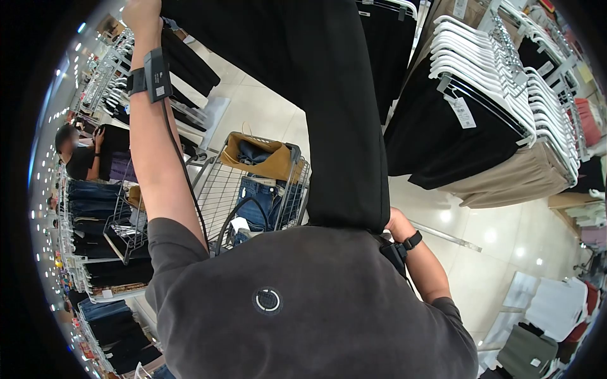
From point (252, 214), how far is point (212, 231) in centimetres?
25.7

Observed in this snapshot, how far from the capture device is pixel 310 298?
0.664ft

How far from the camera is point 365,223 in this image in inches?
15.58

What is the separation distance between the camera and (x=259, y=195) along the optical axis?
0.916 metres

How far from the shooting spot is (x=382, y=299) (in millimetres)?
212

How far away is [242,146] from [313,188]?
0.548 meters

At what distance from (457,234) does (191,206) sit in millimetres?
1973

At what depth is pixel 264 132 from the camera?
1734mm

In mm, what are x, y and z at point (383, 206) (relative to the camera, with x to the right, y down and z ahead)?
(116, 22, 379)

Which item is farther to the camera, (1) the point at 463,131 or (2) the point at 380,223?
(1) the point at 463,131

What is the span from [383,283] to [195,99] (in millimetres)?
1813

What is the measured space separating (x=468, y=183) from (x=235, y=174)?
1.388 m

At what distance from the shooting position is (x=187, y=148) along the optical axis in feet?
4.666

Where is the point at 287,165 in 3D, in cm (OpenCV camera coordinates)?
(-15.7, -12.8, 78.9)

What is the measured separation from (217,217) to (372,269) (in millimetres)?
903

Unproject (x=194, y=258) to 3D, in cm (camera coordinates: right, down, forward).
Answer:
(-14.3, 6.8, 16.9)

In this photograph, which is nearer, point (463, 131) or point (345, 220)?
point (345, 220)

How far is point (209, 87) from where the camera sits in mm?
1330

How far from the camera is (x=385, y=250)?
15.35 inches

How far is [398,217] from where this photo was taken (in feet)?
1.357
